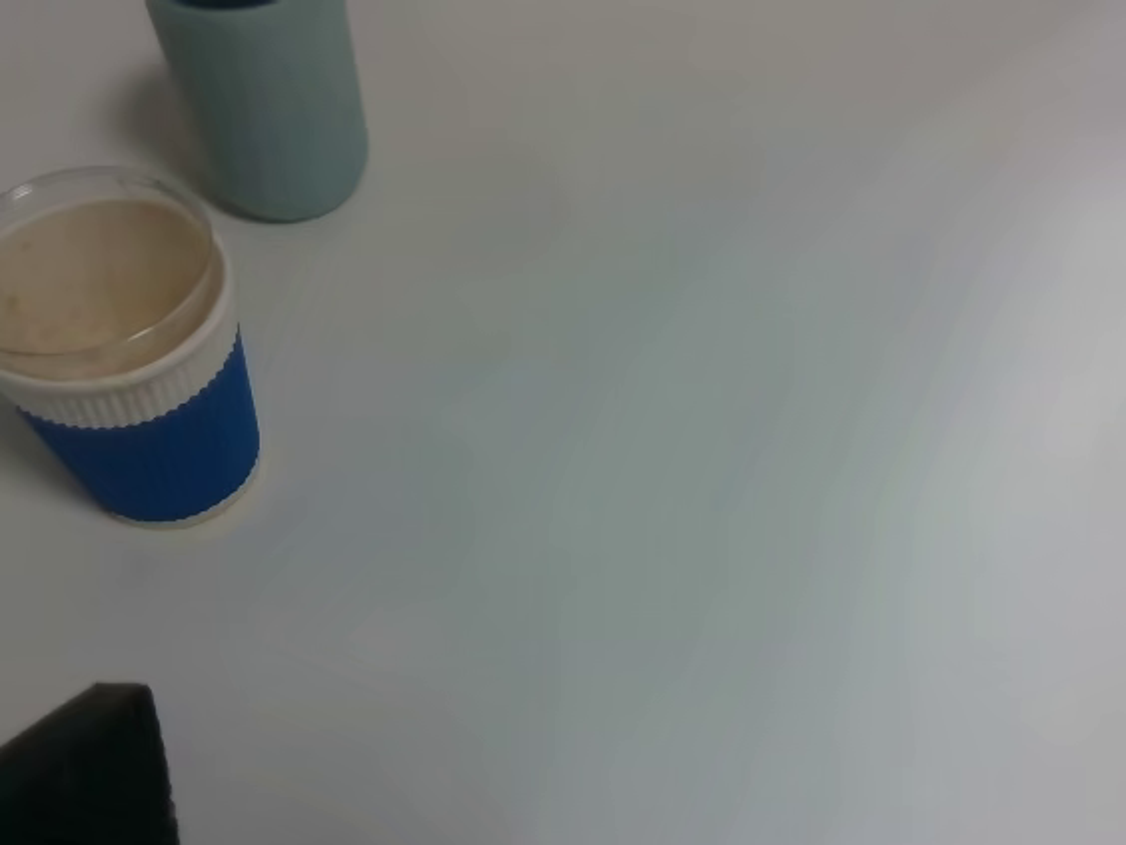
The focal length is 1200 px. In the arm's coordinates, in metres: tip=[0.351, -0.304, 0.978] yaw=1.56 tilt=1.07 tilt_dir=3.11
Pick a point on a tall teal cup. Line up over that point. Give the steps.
Tall teal cup: pixel (268, 112)
Spot straight below the gripper: below the image
Error right in the image ≈ -0.124 m
Error up in the image ≈ 0.310 m
Image right, in the arm's axes = (cos(yaw), sin(yaw)) = (cos(1.56), sin(1.56)) = (0.011, 1.000)
Image up, in the arm's axes = (-sin(yaw), cos(yaw)) = (-1.000, 0.011)
Move = error right * image right + error up * image up = -0.124 * (0.011, 1.000) + 0.310 * (-1.000, 0.011) = (-0.311, -0.121) m
Target = tip + move = (0.351, -0.304) + (-0.311, -0.121) = (0.040, -0.425) m
Distance to move = sqrt((-0.311)^2 + (-0.121)^2) = 0.334 m
Lined up to begin with (within 0.02 m)? 0.334 >= 0.02, so no
